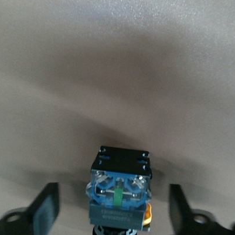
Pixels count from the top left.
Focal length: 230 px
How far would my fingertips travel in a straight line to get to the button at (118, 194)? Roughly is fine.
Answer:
4 centimetres
